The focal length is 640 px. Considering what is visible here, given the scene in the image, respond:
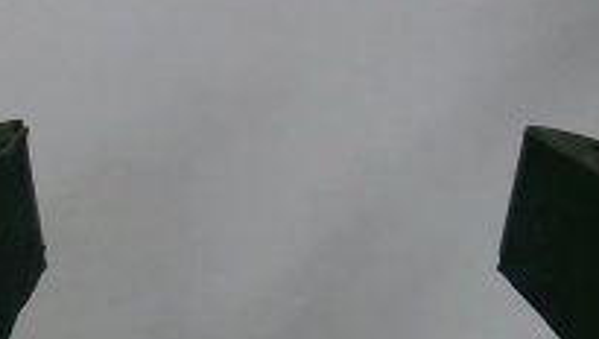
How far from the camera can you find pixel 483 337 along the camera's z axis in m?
0.165

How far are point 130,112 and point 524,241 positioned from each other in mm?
138

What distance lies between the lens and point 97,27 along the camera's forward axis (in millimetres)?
226

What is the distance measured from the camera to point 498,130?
8.03 inches

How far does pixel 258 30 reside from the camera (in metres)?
0.226

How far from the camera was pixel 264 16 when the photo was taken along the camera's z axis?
231mm

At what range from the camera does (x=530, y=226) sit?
0.104 m

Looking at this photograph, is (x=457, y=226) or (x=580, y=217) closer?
(x=580, y=217)

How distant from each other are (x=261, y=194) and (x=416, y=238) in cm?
4.6

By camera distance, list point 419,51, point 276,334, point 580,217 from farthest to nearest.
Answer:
point 419,51 > point 276,334 > point 580,217

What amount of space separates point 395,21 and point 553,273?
5.77 inches

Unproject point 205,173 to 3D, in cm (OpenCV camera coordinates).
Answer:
(-2.9, 0.1, 19.1)

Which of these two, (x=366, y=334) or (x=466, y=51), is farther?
(x=466, y=51)

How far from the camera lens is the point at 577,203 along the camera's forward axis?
0.310 ft

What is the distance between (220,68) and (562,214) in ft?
0.464

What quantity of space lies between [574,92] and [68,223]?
0.163 metres

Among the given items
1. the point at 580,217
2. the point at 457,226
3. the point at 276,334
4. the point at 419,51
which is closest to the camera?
the point at 580,217

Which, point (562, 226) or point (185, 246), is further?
point (185, 246)

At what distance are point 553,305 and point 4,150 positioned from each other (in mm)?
86

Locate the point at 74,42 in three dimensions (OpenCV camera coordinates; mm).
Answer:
(-80, -45, 222)

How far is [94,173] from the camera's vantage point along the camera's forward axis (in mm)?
190

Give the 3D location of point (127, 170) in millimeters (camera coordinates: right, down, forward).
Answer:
(-53, 0, 191)

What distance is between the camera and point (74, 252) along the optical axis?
0.573ft
